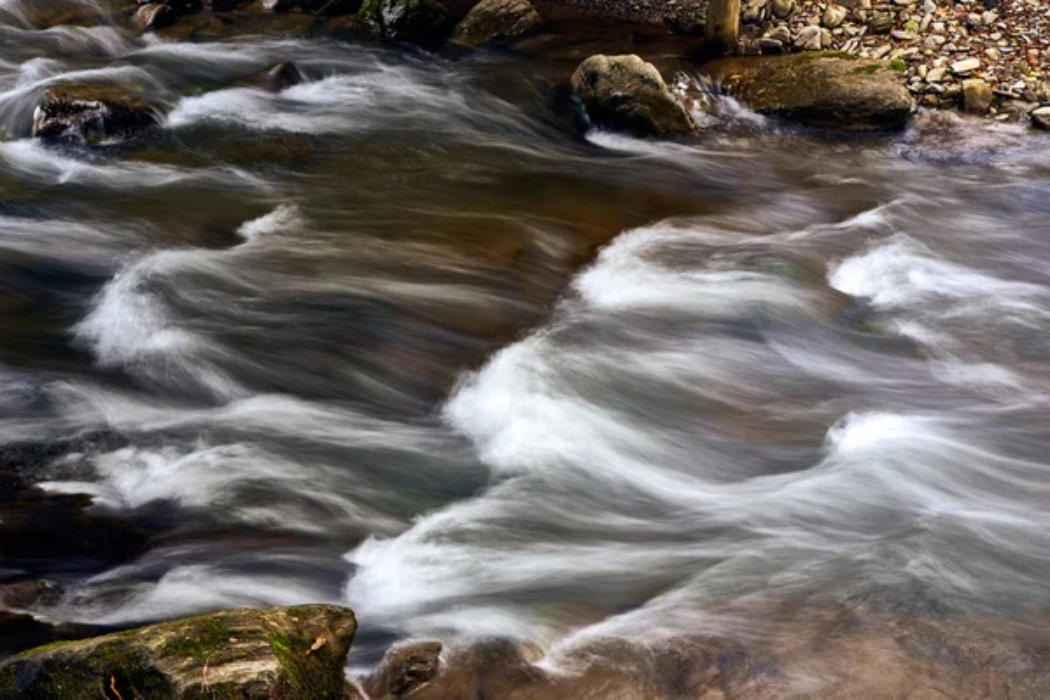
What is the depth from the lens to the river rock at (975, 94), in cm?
1068.8
